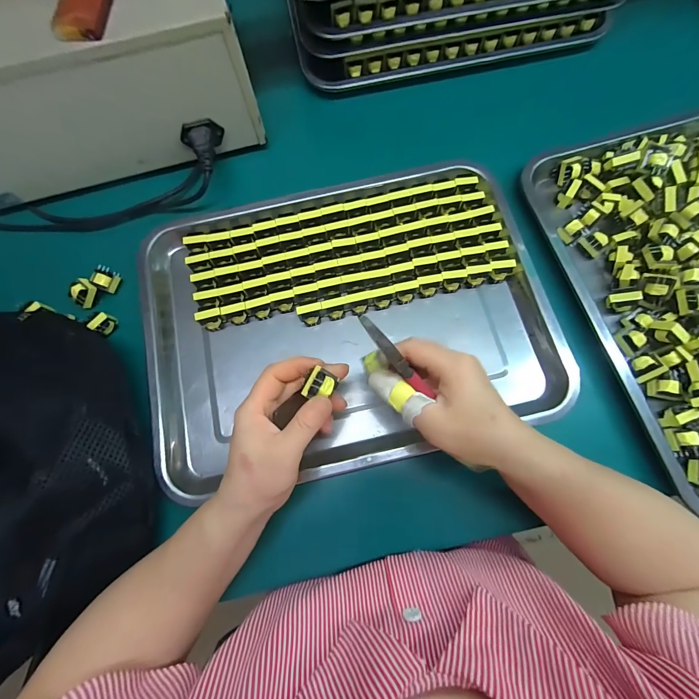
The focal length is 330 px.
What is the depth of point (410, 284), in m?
0.326
